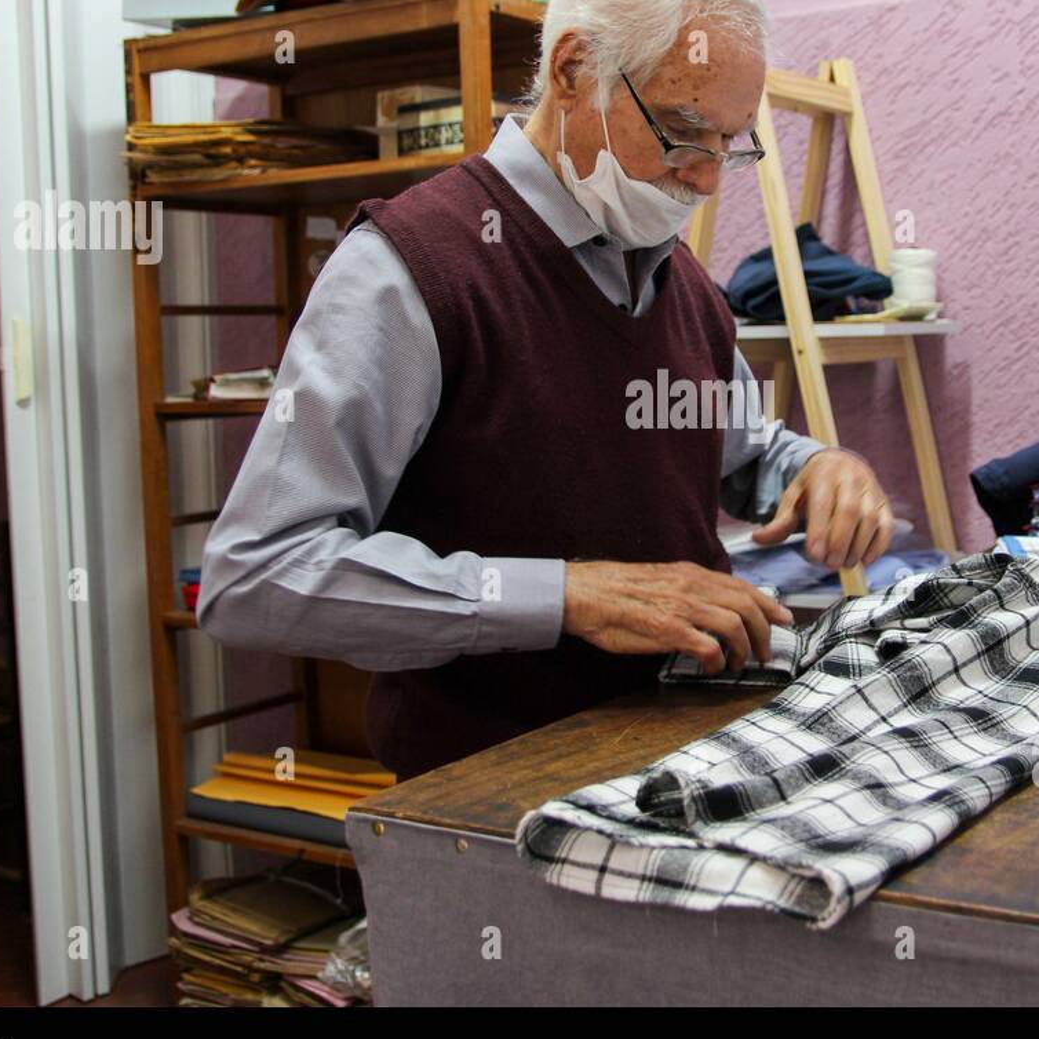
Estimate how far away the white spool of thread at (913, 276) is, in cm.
248.0
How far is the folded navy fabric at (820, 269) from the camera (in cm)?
245.3
